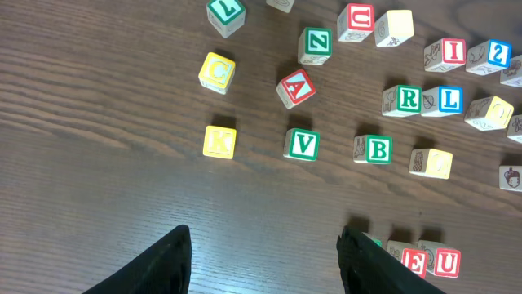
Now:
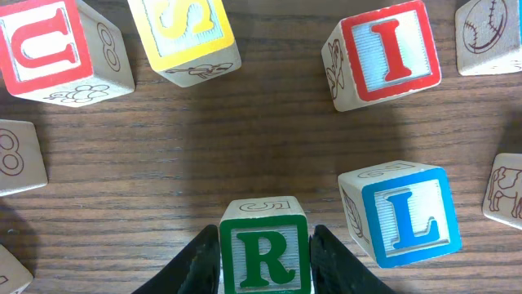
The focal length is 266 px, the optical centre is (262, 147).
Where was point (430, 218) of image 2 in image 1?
[455, 101]
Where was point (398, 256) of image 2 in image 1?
[445, 109]
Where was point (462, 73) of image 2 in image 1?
[466, 70]
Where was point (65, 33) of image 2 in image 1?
[368, 16]
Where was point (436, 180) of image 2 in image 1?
[459, 90]
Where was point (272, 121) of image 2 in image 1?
[403, 67]
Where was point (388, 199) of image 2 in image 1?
[445, 92]
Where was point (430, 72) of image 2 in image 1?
[462, 60]
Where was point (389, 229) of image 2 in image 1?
[444, 100]
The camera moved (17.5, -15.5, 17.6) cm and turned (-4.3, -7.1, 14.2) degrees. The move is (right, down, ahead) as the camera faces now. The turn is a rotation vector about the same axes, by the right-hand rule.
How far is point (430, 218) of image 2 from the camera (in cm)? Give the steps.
In image 1: (455, 101)
Lens distortion: small
Without the rotation = (455, 101) rotated by (4.3, 7.1, -14.2) degrees = (493, 17)
Parallax in y = 17 − 218 = -201 px
Pixels from centre = 17 − 147 = -130 px
Depth = (focal length × move down − pixels from centre × move ahead) / parallax = (266 × (-15.5) − (-130) × 17.6) / (-201) = (-4123 − (-2288)) / (-201) = -1835 / (-201) = 9.1 cm
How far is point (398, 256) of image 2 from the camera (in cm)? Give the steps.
In image 1: (445, 109)
Lens distortion: small
Without the rotation = (445, 109) rotated by (4.3, 7.1, -14.2) degrees = (483, 30)
Parallax in y = 30 − 256 = -226 px
Pixels from centre = 30 − 147 = -117 px
Depth = (focal length × move down − pixels from centre × move ahead) / parallax = (266 × (-15.5) − (-117) × 17.6) / (-226) = (-4123 − (-2059.2)) / (-226) = -2063.8 / (-226) = 9.1 cm
